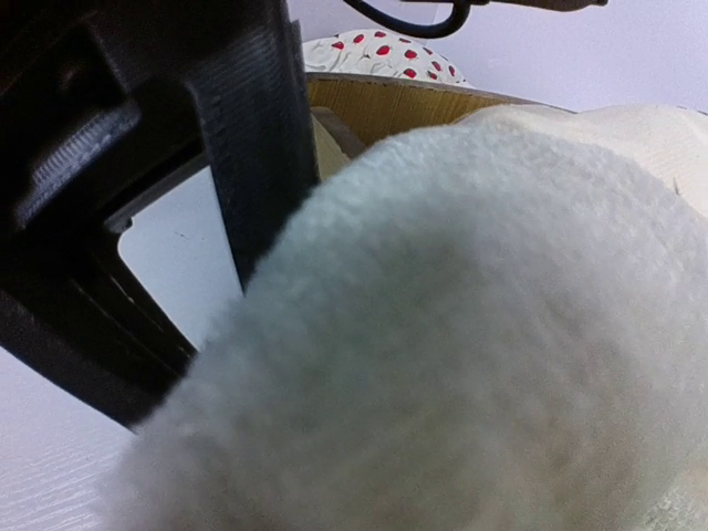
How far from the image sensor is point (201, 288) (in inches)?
7.34

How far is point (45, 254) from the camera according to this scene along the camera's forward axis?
0.148 ft

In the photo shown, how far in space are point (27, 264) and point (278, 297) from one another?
38mm

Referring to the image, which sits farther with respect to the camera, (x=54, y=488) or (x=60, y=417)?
(x=60, y=417)

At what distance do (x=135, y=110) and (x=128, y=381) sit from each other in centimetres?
3.5

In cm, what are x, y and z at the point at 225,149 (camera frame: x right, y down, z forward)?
(-1.2, -1.1, 3.4)

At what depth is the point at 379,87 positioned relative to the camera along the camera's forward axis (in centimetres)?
14.5

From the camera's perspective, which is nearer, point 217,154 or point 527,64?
point 217,154

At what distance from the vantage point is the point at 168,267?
191mm

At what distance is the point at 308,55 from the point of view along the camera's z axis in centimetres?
46.8

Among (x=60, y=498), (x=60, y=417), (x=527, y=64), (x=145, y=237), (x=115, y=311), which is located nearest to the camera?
(x=115, y=311)

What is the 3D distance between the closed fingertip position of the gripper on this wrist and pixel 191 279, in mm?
133

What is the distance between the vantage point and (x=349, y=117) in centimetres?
14.8

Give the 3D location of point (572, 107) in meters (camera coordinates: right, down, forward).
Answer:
(0.340, -0.238, 0.469)

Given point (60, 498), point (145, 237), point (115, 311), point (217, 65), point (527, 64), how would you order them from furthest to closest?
point (527, 64)
point (145, 237)
point (60, 498)
point (115, 311)
point (217, 65)

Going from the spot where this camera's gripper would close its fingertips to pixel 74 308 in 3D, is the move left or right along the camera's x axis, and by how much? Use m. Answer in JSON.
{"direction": "left", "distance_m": 0.039}

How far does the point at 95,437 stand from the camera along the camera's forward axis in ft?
0.396

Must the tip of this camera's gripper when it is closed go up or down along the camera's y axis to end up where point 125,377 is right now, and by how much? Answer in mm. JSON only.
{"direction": "up", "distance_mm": 37}

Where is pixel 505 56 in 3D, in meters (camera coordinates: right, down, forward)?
(0.266, -0.351, 0.534)

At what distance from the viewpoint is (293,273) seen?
4.3 cm

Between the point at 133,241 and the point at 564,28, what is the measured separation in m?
0.612

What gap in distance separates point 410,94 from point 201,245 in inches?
5.45

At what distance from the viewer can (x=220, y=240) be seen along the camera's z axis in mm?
213

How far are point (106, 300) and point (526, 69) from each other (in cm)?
64.9

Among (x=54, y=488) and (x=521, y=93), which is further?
(x=521, y=93)

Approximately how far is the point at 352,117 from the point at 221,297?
0.354ft

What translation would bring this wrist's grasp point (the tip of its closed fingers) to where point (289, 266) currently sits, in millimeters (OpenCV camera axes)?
(-6, -52, -51)
